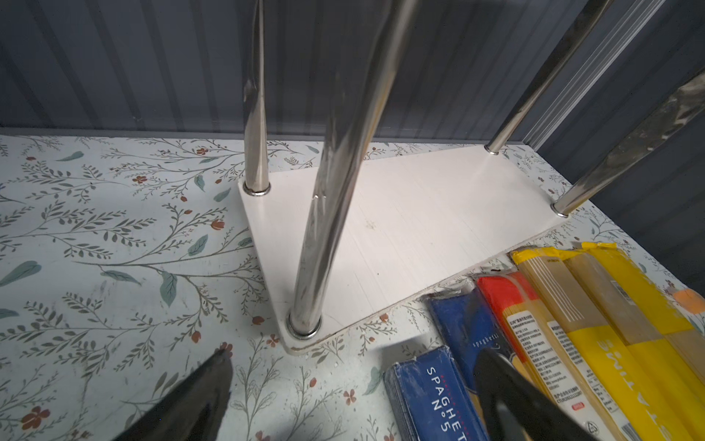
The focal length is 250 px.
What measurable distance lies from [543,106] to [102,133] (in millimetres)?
1004

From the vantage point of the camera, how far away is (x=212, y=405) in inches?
3.16

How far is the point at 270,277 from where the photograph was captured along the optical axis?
22.9cm

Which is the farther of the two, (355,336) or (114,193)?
(114,193)

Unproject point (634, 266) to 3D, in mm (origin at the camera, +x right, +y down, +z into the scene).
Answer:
(504, 78, 440)

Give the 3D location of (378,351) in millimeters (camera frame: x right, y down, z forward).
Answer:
(28, 136, 275)

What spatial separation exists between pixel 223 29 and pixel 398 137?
40.0cm

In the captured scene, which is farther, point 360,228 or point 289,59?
point 289,59

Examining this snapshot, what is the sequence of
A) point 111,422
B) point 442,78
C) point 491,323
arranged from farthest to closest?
1. point 442,78
2. point 491,323
3. point 111,422

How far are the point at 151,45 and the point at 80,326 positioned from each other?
348 mm

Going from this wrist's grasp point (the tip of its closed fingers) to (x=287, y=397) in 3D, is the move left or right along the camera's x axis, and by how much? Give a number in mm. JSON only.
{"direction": "left", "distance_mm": 60}

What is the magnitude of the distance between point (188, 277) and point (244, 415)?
14.6 centimetres

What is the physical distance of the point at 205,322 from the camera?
0.252m

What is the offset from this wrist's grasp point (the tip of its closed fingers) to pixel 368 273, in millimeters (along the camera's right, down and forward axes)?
(17, 1, 164)

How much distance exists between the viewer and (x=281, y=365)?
0.804ft

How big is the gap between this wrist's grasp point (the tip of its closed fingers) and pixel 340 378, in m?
0.185

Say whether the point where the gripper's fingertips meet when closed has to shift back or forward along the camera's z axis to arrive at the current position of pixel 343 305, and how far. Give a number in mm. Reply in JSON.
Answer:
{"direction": "forward", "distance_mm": 136}

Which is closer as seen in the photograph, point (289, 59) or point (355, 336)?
point (355, 336)

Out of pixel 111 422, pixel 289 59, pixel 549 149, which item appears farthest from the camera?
pixel 549 149

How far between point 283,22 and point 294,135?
186 mm

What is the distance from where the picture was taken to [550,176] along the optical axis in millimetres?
646

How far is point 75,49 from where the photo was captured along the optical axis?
32.8 centimetres

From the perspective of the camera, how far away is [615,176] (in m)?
0.359

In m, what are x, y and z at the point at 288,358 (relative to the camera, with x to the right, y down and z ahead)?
(-0.065, 0.131, 0.250)

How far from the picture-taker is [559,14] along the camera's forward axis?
510 mm

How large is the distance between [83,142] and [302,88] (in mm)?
333

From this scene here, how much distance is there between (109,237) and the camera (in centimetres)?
28.0
